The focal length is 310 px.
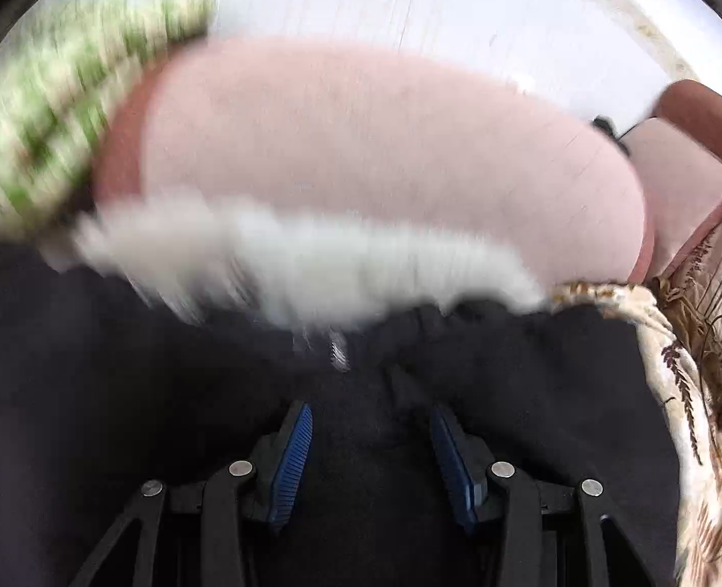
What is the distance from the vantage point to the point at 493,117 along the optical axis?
259 millimetres

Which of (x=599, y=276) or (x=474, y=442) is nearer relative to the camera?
(x=474, y=442)

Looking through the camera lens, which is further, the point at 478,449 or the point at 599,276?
the point at 599,276

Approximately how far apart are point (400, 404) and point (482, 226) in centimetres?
22.6

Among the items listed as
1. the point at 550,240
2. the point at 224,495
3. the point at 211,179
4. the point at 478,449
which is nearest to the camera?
the point at 224,495

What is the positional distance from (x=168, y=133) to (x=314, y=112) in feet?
0.447

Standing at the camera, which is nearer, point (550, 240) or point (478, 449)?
point (478, 449)

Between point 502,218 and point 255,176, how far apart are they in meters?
0.233

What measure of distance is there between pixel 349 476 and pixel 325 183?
0.221m

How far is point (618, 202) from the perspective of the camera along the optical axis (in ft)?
0.973

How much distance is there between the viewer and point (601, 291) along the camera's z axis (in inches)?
12.73

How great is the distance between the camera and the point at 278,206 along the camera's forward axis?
0.251m

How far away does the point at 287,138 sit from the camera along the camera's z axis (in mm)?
236

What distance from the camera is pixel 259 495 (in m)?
0.063

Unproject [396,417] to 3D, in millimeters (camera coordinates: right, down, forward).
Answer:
(13, 47, 113)

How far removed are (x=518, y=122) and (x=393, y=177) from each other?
16.0 centimetres

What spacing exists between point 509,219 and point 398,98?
160 millimetres

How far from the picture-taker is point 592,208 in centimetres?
29.1

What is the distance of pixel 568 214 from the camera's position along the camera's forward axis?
0.949 feet

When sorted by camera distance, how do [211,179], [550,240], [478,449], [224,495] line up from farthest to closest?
[550,240] > [211,179] > [478,449] > [224,495]

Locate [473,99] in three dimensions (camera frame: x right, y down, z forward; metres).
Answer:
(0.110, -0.199, 0.257)

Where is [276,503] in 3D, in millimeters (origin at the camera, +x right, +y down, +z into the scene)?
(-21, 51, 62)

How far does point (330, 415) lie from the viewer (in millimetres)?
113
